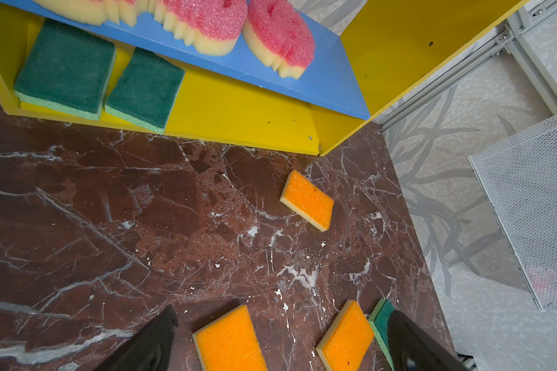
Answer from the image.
Which is positioned farther from the gripper's fingertips, the pink smiley sponge seen at x=278, y=35 or the green-topped sponge seen at x=64, y=75?
Answer:
the green-topped sponge
Tell me whether the pink smiley sponge seen at x=278, y=35 needs to go down or up in the image to reach the orange sponge seen at x=227, y=346.
Answer:
down
Seen in the photo, is the green-topped sponge seen at x=64, y=75 positioned left or right of the orange sponge seen at x=227, y=346?
Answer:
left
